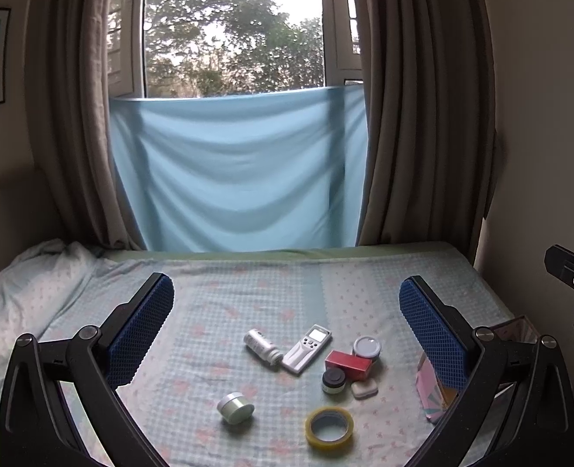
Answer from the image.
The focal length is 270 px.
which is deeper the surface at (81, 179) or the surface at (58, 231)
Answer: the surface at (58, 231)
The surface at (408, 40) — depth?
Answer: 68.4 centimeters
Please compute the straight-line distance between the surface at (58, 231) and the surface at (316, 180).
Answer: 134.5 centimeters
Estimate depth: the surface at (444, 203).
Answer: 101.2 centimeters
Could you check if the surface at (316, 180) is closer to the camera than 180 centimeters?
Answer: yep
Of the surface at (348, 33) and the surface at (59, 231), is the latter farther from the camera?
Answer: yep
